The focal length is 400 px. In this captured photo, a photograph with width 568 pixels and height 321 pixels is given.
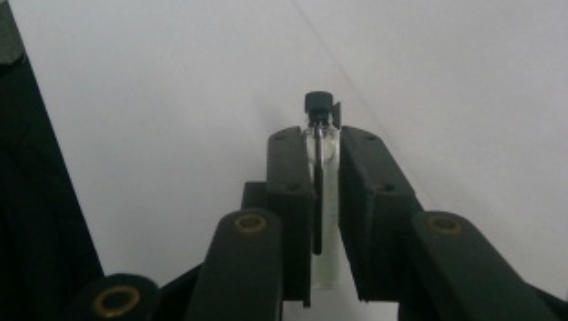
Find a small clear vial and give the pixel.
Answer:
(320, 137)

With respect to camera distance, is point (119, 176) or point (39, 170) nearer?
point (119, 176)

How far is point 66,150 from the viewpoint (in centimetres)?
15.2

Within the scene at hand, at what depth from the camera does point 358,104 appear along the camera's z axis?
14.5cm

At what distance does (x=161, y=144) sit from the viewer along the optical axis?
149mm

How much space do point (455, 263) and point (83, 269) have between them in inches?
7.64

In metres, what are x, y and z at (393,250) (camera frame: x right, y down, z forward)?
(0.021, 0.017, 0.076)

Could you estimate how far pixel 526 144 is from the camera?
0.444 ft

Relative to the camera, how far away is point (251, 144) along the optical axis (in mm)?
145

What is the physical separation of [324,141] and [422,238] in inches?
1.38

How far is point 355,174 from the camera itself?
8.4cm

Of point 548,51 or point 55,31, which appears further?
point 55,31

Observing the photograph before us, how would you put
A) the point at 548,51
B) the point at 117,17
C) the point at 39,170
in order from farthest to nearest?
the point at 39,170
the point at 117,17
the point at 548,51

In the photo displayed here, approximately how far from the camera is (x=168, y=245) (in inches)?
5.48

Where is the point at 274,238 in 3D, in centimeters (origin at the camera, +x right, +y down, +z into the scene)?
(-0.2, 1.3, 6.8)

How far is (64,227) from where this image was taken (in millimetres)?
210

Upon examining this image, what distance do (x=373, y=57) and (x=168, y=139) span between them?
8.3 cm

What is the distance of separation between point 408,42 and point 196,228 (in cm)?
10.5
